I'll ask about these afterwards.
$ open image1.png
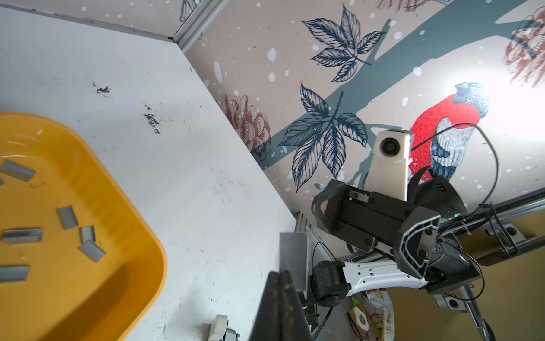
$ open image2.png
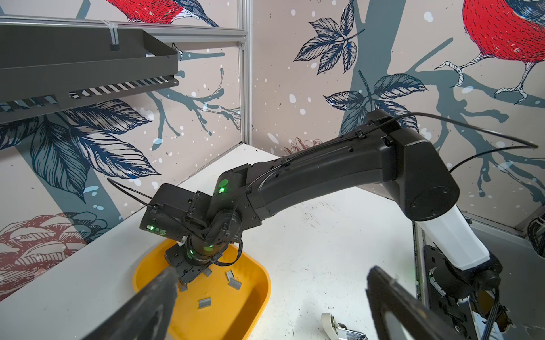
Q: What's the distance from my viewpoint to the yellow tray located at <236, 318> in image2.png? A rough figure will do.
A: 14 inches.
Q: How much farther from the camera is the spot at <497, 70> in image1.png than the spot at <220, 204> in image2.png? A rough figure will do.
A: 9 inches.
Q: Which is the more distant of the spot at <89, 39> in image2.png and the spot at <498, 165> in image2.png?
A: The spot at <498, 165> in image2.png.
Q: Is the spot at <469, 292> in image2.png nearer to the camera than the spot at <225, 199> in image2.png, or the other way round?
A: The spot at <225, 199> in image2.png.
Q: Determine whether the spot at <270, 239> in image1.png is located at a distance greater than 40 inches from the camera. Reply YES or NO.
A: NO.
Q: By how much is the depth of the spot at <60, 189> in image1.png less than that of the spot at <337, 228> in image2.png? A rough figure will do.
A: 11 inches.
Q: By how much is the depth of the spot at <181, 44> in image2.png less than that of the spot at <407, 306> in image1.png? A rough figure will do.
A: 11 inches.
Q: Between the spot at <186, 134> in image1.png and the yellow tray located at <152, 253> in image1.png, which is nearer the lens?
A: The yellow tray located at <152, 253> in image1.png.
